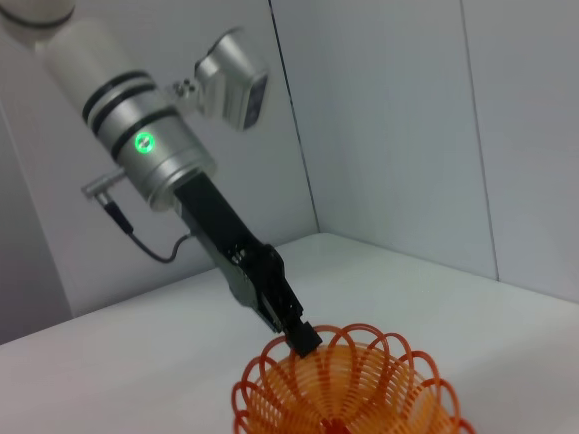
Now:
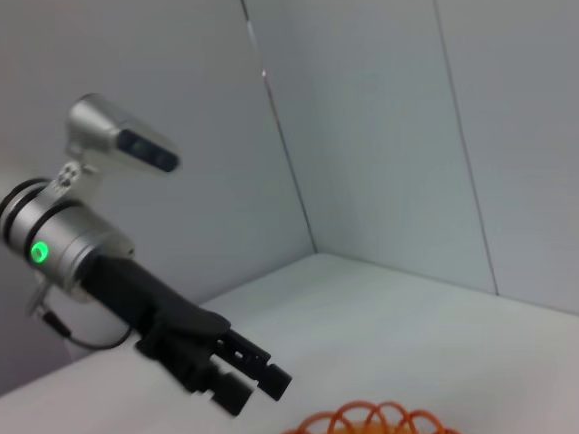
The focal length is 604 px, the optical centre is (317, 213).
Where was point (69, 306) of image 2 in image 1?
[75, 261]
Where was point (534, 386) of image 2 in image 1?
[529, 364]
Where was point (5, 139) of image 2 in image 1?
[26, 91]
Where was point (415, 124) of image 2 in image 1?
[432, 107]
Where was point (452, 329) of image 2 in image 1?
[452, 309]
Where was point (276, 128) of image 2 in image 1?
[291, 105]
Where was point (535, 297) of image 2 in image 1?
[535, 284]
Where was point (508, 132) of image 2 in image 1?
[525, 119]
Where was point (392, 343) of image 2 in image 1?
[392, 318]
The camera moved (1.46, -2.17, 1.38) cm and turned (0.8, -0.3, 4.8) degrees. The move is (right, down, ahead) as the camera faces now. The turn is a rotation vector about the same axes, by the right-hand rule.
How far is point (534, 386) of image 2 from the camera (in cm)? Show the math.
Match in image 1: (529, 364)
Lens distortion: small
With the camera's turn undone = (529, 364) rotated by (-0.8, 0.3, -4.8) degrees = (546, 355)
Parallax in y = 355 − 386 = -31 px
Pixels from centre = 355 − 213 = 142 px
Depth = (focal length × move down − pixels from centre × move ahead) / parallax = (604 × (-2.17) − 142 × 1.38) / (-31) = (-1310.68 − 195.96) / (-31) = -1506.64 / (-31) = 48.6 cm
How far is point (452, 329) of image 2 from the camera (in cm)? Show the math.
Match in image 1: (452, 309)
Lens distortion: small
With the camera's turn undone = (452, 309) rotated by (-0.8, 0.3, -4.8) degrees = (464, 306)
Parallax in y = 306 − 329 = -23 px
Pixels from centre = 306 − 213 = 93 px
Depth = (focal length × move down − pixels from centre × move ahead) / parallax = (604 × (-2.17) − 93 × 1.38) / (-23) = (-1310.68 − 128.34) / (-23) = -1439.02 / (-23) = 62.6 cm
